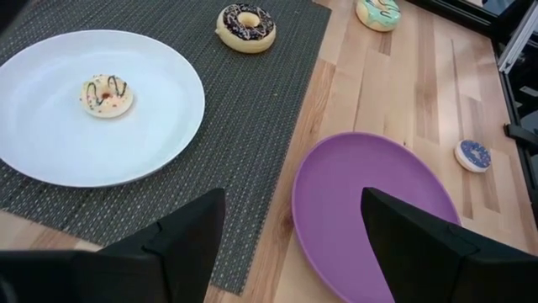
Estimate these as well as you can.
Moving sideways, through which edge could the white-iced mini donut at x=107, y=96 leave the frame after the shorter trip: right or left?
Left.
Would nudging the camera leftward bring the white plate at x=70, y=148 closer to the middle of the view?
Yes.
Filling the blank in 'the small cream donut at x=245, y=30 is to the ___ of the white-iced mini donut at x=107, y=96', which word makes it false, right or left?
Left.
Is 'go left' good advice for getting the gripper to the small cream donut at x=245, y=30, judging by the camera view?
Yes.
